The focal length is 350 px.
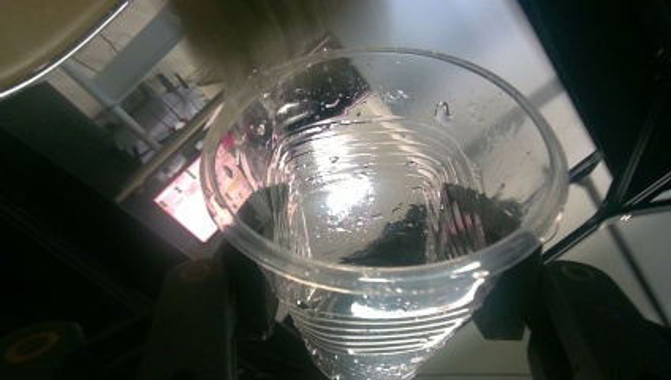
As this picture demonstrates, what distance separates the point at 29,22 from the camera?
0.094 meters

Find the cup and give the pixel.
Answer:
(380, 197)
